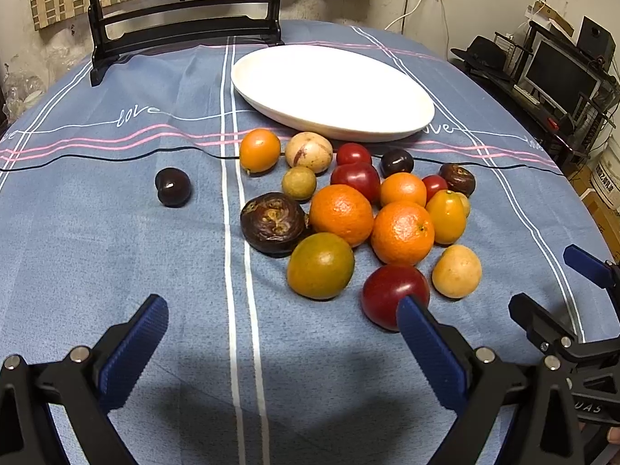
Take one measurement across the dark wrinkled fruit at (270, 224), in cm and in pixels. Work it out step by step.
Real size ≈ 4.1 cm
Edge pixels: (253, 247), (291, 199)
Apparent size = √((291 − 253)² + (247 − 199)²) = 61 px
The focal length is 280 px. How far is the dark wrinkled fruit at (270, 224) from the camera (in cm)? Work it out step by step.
Depth = focal length × real size / apparent size = 280 × 4.1 / 61 = 18.8 cm
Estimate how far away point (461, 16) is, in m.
0.90
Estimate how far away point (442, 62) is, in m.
0.49
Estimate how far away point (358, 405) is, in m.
0.12
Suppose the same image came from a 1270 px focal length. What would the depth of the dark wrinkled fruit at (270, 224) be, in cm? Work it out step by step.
Depth = focal length × real size / apparent size = 1270 × 4.1 / 61 = 85.4 cm
